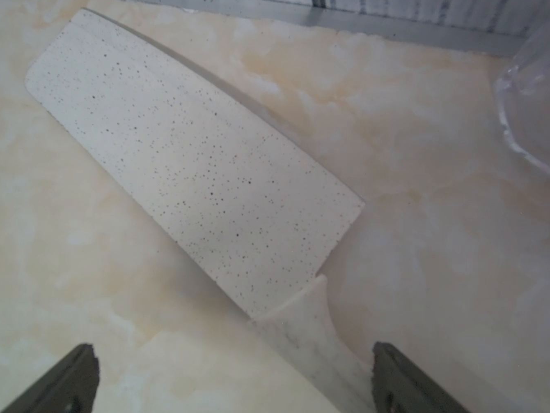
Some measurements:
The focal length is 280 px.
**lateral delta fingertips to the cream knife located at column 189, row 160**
Left 2.6cm

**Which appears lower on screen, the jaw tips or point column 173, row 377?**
Point column 173, row 377

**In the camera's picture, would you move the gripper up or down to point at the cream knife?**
Up

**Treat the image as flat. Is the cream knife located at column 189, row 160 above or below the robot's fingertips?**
Above

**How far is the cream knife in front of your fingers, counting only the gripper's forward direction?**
About 6.7cm

